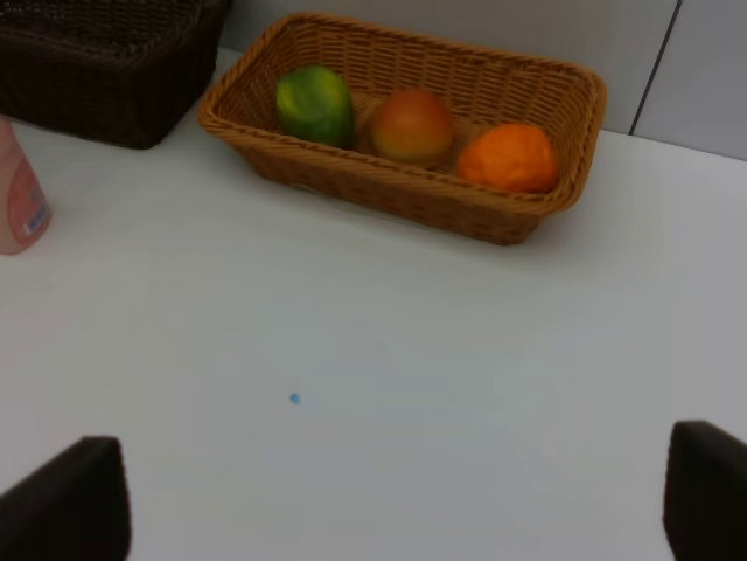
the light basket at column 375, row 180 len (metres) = 0.283
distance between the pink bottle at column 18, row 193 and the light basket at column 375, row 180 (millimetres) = 238
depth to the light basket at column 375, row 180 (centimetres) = 49.6
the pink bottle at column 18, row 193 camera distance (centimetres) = 47.8
